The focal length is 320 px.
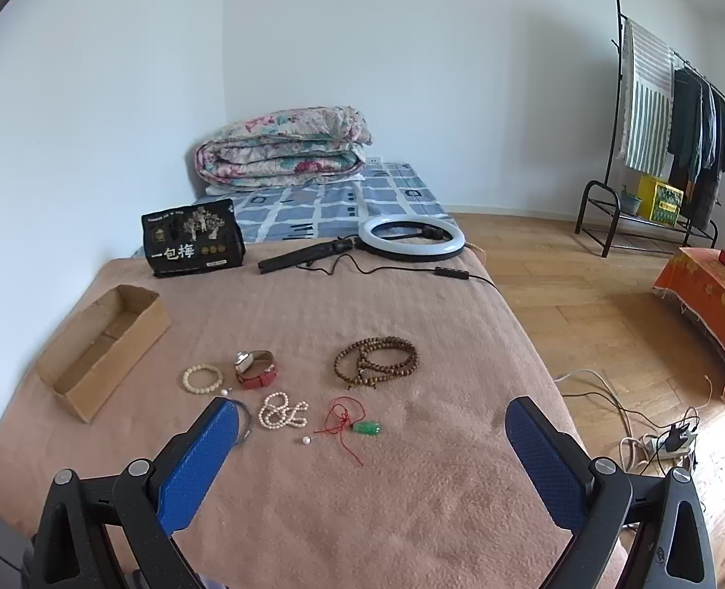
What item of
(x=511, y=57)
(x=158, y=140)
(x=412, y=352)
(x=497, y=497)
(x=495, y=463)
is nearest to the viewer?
(x=497, y=497)

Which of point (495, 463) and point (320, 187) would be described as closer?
point (495, 463)

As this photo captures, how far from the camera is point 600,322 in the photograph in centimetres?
93.8

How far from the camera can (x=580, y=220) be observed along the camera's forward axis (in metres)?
1.573

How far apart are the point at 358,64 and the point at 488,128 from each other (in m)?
0.795

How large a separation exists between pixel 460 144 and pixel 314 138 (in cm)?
89.7

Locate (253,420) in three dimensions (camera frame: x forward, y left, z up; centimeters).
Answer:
(34.2, 13.1, -14.9)

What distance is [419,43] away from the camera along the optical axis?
126.4 cm

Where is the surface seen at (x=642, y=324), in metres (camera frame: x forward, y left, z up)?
(0.910, -1.135, -0.107)

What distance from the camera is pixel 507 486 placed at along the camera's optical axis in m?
0.259

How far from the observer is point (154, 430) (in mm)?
317

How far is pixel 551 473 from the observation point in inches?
2.67

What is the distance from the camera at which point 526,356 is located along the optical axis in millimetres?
422

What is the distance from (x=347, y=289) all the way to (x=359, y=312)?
6.9cm

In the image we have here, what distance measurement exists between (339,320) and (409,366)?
14.2cm

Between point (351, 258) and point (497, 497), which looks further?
point (351, 258)

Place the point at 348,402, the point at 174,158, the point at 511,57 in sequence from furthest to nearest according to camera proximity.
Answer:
the point at 511,57, the point at 174,158, the point at 348,402

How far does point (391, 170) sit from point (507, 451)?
141.0 centimetres

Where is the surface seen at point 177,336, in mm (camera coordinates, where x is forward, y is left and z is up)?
(468, 313, -68)

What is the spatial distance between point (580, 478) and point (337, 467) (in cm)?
28.5

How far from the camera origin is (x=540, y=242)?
149.0cm

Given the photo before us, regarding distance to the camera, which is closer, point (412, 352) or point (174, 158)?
point (412, 352)

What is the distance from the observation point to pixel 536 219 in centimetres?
178.2
